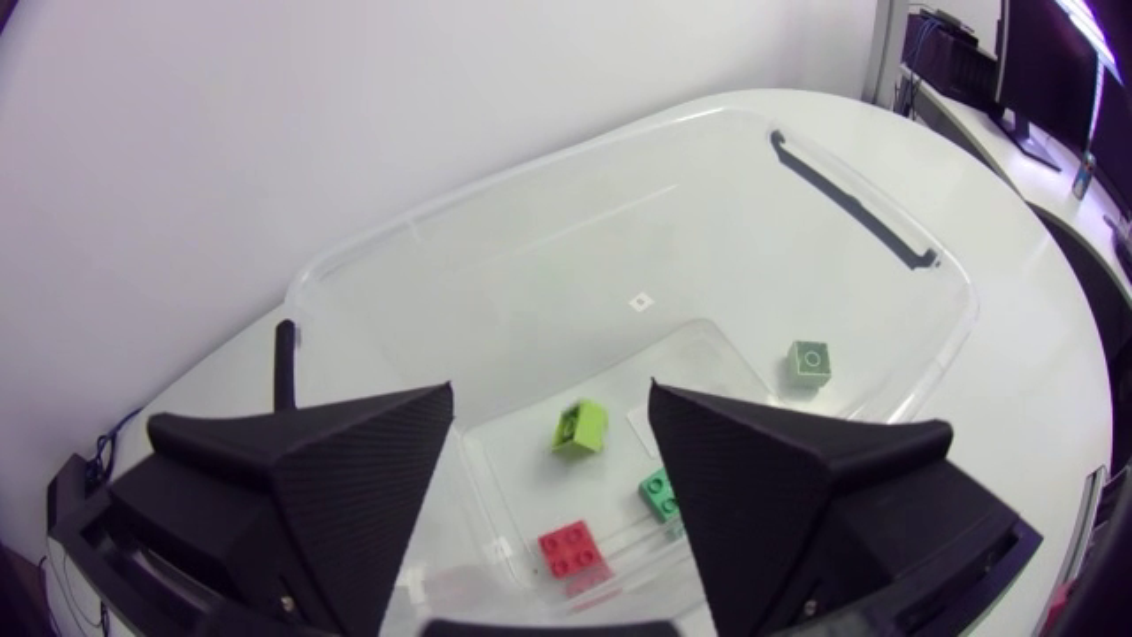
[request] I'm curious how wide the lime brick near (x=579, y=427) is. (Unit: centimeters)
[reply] I'd say 3.5 cm.
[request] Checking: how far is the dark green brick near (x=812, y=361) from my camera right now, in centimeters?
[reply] Estimated at 26.0 cm.
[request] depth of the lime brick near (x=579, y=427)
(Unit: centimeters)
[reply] The camera is 24.7 cm from the lime brick near (x=579, y=427).
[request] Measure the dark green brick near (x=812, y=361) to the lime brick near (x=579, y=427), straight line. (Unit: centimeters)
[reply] 18.9 cm
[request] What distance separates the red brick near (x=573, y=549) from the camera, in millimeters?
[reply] 206 mm.
